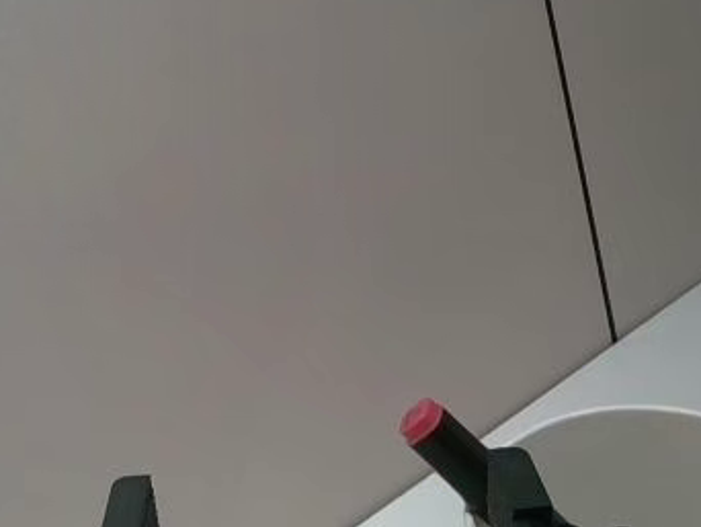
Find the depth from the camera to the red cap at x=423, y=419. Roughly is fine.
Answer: 0.23 m
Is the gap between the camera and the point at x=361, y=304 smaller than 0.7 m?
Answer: yes
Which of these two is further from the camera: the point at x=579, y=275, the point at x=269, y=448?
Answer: the point at x=579, y=275
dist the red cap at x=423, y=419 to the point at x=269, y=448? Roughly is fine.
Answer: 0.17 m
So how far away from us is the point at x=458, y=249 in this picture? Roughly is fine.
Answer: 0.44 m
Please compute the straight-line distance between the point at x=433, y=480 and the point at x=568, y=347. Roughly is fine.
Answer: 0.12 m
